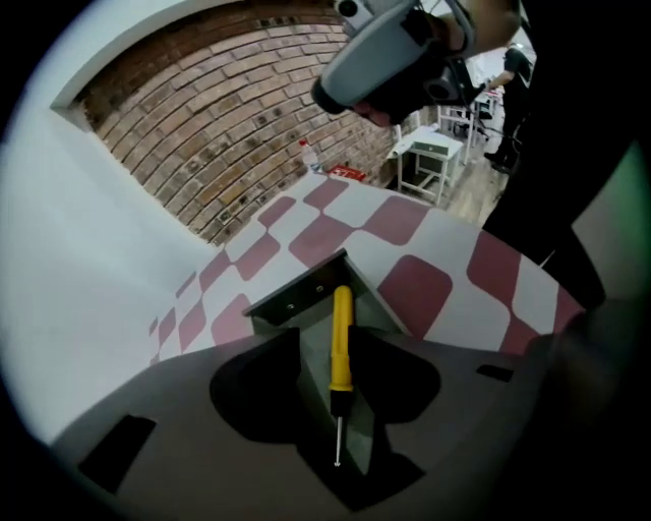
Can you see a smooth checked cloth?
Yes
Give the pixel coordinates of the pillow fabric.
This photo doesn't show any pillow fabric.
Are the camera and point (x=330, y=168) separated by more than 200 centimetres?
No
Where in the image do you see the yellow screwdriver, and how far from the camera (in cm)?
(x=343, y=337), 11 centimetres
